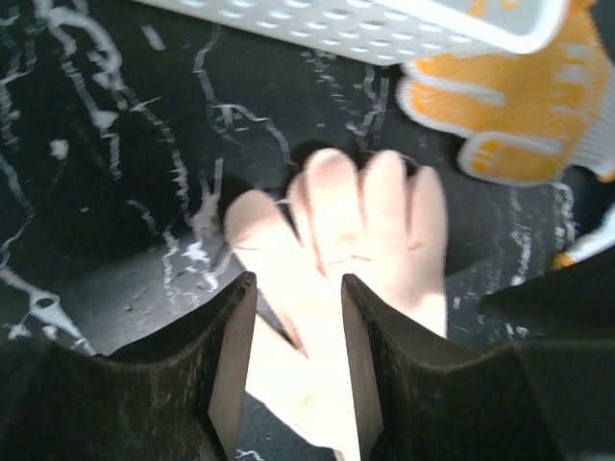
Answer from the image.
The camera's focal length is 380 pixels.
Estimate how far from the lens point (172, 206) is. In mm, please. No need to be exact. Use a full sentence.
Point (172, 206) is at a depth of 174 mm.
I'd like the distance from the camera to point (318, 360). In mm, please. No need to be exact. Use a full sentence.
Point (318, 360) sits 212 mm from the camera.
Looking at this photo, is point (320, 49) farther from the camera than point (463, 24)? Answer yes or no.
yes
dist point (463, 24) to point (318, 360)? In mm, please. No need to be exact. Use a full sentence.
In the real scene, point (463, 24) and point (318, 360) are separated by 172 mm, point to point.
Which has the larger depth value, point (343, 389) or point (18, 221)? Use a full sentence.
Of point (343, 389) and point (18, 221), the more remote from the camera is point (343, 389).
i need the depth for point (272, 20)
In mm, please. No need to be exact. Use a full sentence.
Along the camera's viewing axis, point (272, 20) is 146 mm out.
